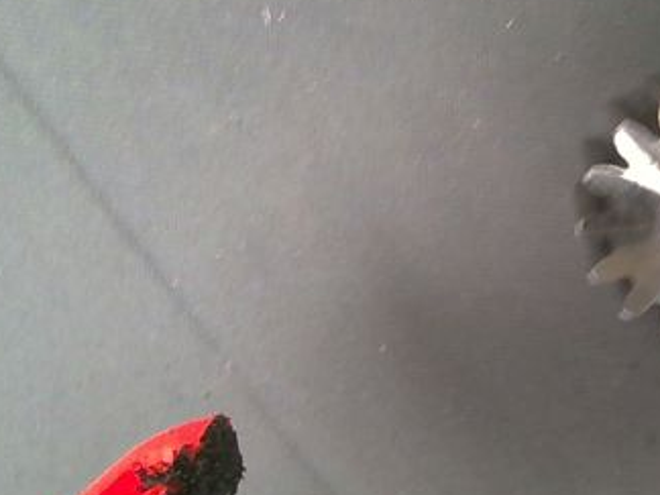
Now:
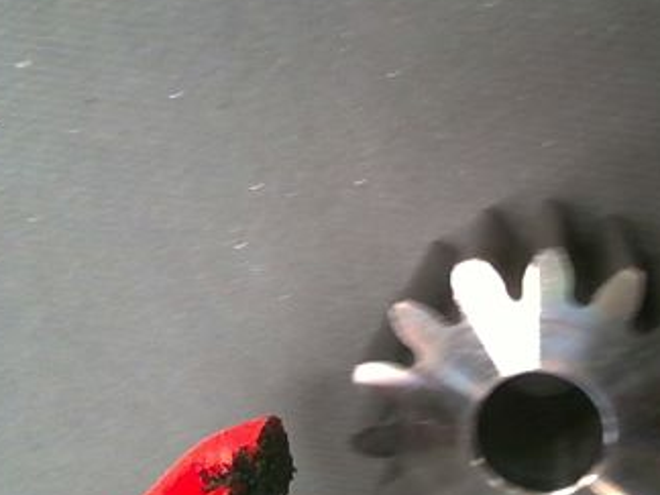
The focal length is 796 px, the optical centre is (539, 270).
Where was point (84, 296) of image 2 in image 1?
[344, 148]
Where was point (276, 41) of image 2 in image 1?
out of view
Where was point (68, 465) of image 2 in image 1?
[321, 282]
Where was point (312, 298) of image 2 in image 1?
[516, 147]
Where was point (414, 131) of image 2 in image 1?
[600, 18]
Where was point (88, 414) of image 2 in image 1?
[340, 241]
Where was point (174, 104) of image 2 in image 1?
out of view
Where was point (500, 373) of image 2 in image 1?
out of view
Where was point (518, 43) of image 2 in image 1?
out of view
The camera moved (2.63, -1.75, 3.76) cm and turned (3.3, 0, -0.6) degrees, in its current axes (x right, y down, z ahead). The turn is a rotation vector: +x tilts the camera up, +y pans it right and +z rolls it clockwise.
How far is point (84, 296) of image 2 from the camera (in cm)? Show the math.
In image 1: (344, 148)
Lens distortion: small
Without the rotation = (344, 148) rotated by (-3.3, 0, 0.6) degrees = (346, 193)
Shift in x = 346 - 84 = 262 px
Pixels from centre = 346 - 539 = -193 px
Depth = (focal length * move right - pixels from centre * move ahead) / shift = (796 * 2.63 - (-193) * 3.76) / 262 = (2093.48 - (-725.68)) / 262 = 2819.16 / 262 = 10.8 cm
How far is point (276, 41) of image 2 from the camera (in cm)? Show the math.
In image 1: out of view, so can't triangulate
Depth ~ 9.6 cm
